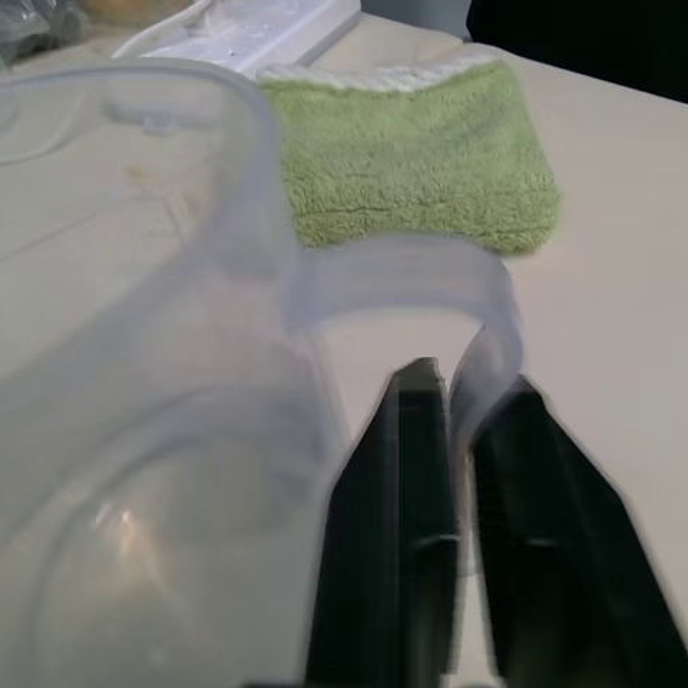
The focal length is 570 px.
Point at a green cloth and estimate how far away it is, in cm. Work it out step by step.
Position in the image: (446, 156)
Opposite edges: (284, 176), (543, 153)
Span in the image = √((543 - 284)² + (176 - 153)²) = 260 px
Real span ≈ 10.8 cm
Depth = focal length × real span / span in the image = 570 × 10.8 / 260 = 23.7 cm
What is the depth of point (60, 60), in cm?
40.6
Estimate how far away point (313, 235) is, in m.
0.210
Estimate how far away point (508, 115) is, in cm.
24.6
